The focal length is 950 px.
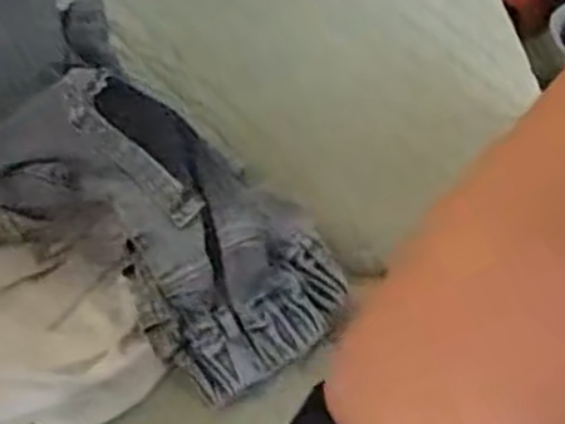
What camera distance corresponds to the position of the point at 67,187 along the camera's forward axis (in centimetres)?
63.1

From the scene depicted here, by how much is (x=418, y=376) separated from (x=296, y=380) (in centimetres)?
31.1

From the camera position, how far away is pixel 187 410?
59.7 centimetres

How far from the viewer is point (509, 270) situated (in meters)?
0.291

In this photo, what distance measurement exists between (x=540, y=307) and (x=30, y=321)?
403 millimetres

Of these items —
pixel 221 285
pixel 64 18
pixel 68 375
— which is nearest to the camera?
pixel 68 375

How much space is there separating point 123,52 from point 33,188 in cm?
29.6

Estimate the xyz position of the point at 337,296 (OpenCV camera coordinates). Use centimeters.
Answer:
(3.8, 5.9, 66.9)

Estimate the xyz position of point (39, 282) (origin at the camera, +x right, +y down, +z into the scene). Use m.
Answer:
(-0.168, 0.049, 0.649)

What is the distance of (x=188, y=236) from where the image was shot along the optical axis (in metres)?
0.612

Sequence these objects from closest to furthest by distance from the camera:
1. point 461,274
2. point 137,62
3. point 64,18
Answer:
point 461,274 < point 64,18 < point 137,62

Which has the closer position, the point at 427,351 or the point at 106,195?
the point at 427,351

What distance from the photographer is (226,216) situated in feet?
2.079

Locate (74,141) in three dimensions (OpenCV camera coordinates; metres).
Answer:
(-0.141, -0.048, 0.642)

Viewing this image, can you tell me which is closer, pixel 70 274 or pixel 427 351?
pixel 427 351

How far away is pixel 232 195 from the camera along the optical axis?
0.663m

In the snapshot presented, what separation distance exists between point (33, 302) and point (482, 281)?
15.99 inches

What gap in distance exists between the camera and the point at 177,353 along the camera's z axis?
0.596 m

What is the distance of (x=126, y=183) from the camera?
24.35 inches

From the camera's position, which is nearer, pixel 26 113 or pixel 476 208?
pixel 476 208

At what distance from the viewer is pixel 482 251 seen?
0.296 meters

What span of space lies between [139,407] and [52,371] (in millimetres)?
62

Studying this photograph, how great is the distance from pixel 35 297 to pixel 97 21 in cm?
22.4
